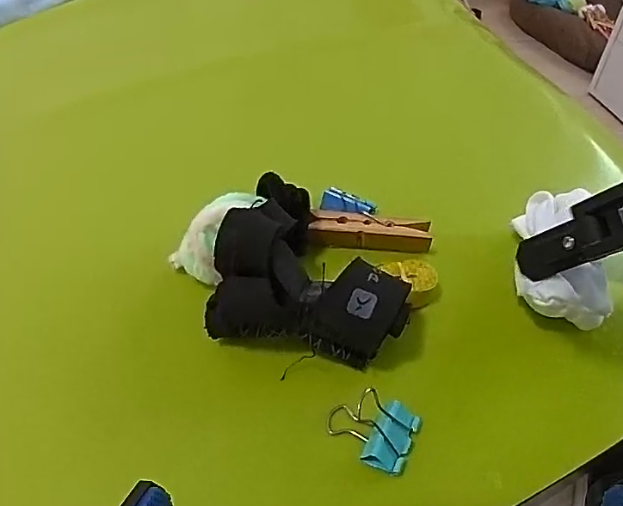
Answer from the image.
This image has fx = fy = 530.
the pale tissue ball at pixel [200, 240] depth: 21.6 cm
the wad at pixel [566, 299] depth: 20.2 cm
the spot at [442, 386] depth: 20.7 cm
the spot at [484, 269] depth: 24.9 cm
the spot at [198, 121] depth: 32.6 cm
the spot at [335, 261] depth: 25.0 cm
